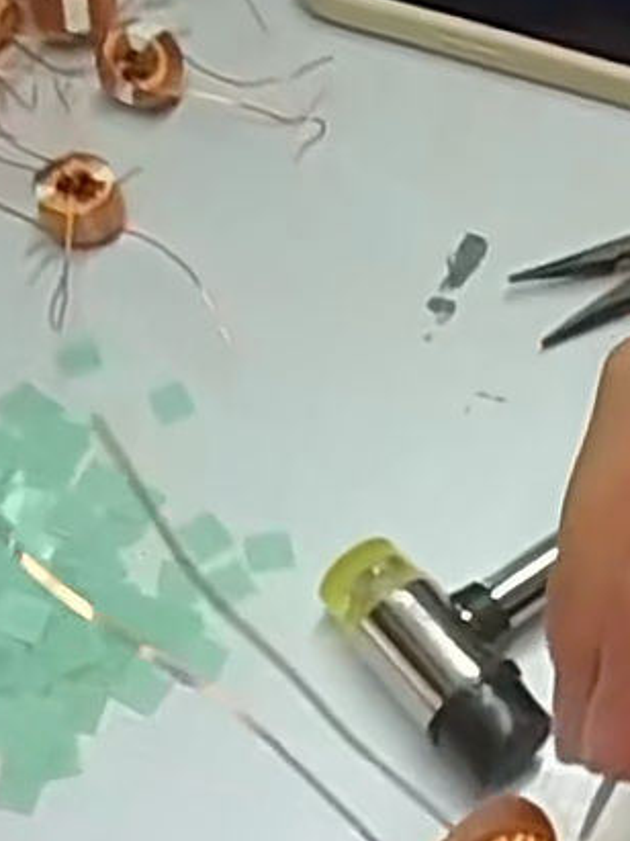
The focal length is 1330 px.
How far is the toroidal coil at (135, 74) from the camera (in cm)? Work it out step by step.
Opposite edges: (141, 23), (141, 114)
Real size: about 2.7 cm
Size in pixels = 114 - 23 = 91 px
Distance from the camera = focal length * real size / size in pixels = 1330 * 2.7 / 91 = 39.5 cm
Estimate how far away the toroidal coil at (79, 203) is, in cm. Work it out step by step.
Opposite edges: (77, 153), (77, 253)
Real size: about 2.8 cm
Size in pixels = 253 - 153 = 100 px
Distance from the camera = focal length * real size / size in pixels = 1330 * 2.8 / 100 = 37.2 cm
